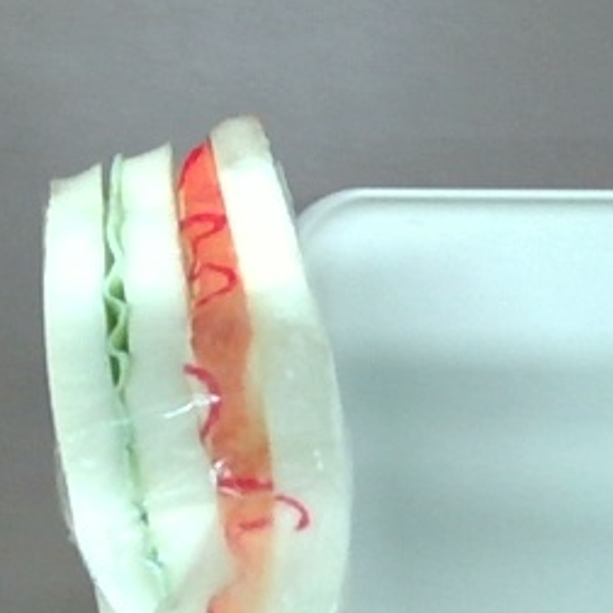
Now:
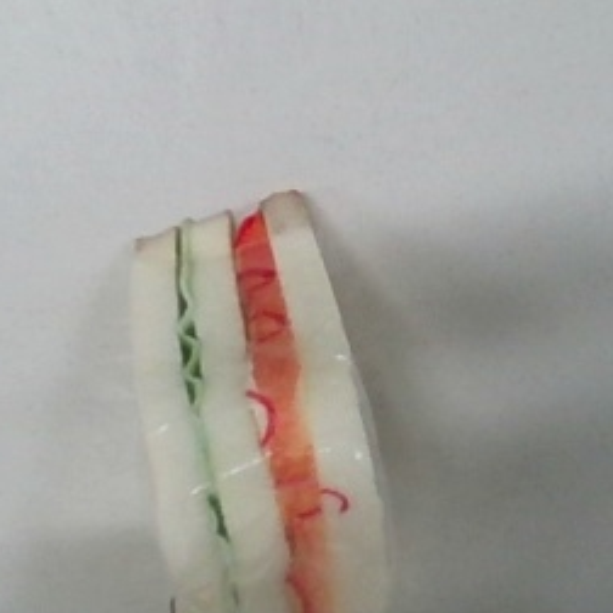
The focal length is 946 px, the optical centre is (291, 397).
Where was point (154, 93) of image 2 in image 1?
out of view
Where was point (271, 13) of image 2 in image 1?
out of view
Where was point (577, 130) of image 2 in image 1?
out of view
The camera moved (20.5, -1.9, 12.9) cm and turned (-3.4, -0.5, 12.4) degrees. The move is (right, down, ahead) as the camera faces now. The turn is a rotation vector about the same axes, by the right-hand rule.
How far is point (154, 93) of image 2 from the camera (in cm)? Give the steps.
Match in image 1: out of view, so can't triangulate
Depth: about 23.9 cm
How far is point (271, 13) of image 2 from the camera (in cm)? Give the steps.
Match in image 1: out of view, so can't triangulate
Depth: about 23.3 cm
